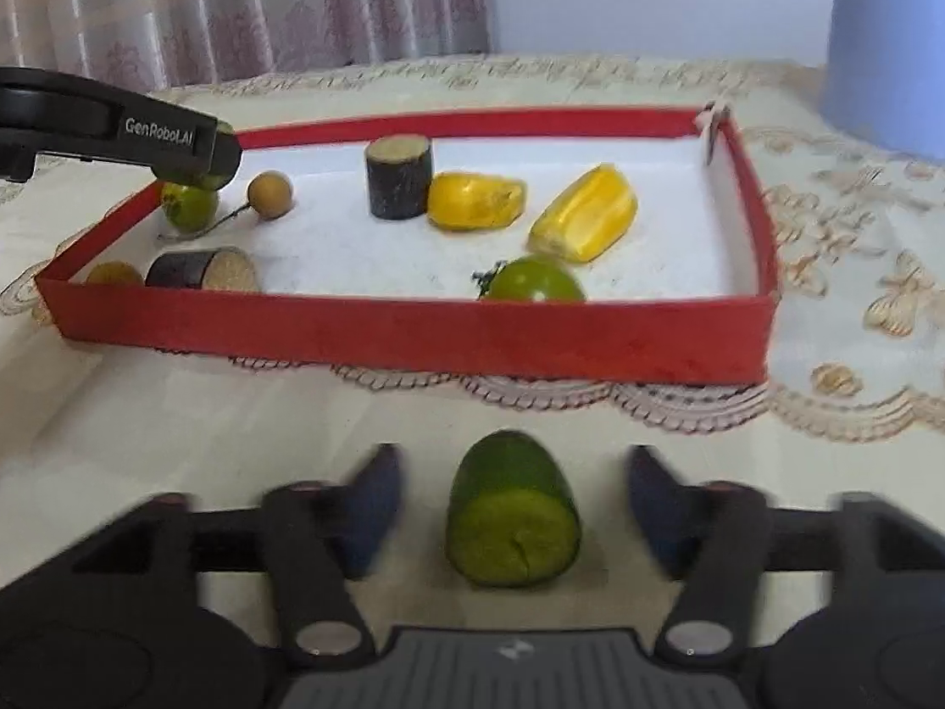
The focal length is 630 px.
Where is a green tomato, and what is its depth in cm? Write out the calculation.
Location: (538, 279)
Edge pixels: (492, 278), (576, 280)
Size in the image = sqrt((576 - 492)**2 + (280 - 278)**2) = 84 px
Physical size ~ 2.7 cm
Depth = focal length * physical size / size in the image = 630 * 2.7 / 84 = 20.2 cm
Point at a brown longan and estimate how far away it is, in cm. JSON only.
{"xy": [271, 194], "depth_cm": 32.0}
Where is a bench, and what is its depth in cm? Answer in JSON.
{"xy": [915, 444], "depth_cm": 16.5}
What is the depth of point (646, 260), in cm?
26.6
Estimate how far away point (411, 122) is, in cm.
36.3
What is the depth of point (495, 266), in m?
0.270
